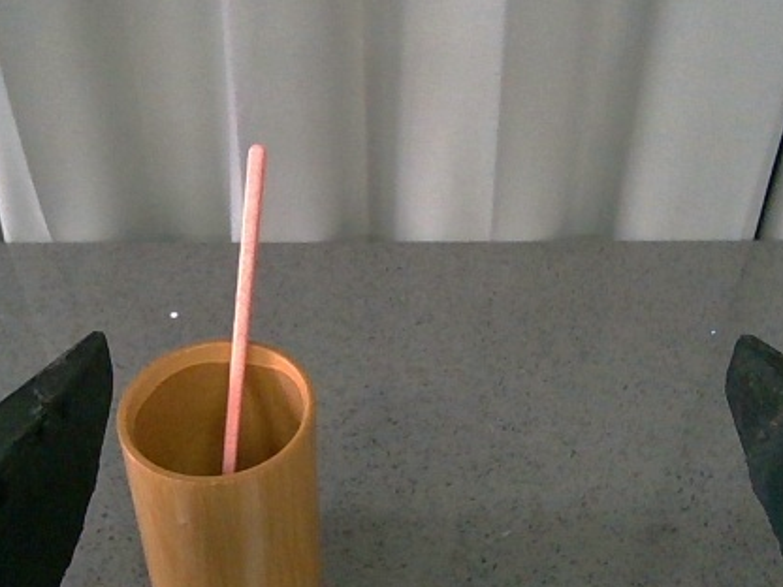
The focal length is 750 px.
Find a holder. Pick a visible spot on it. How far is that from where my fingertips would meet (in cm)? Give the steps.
Where the fingertips would meet: at (403, 354), depth ~ 10.0 cm
Holder: at (221, 497), depth ~ 27.4 cm
Ahead = object depth - fingertip depth = 27.4 - 10.0 = 17.4 cm
Right of the fingertips ~ -5.3 cm
Down from the fingertips ~ 9.2 cm
Distance = sqrt(ahead**2 + right**2 + down**2) = sqrt(17.4**2 + (-5.3)**2 + 9.2**2) = 20.4 cm
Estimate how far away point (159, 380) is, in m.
0.322
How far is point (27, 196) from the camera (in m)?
0.625
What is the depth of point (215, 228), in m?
0.681
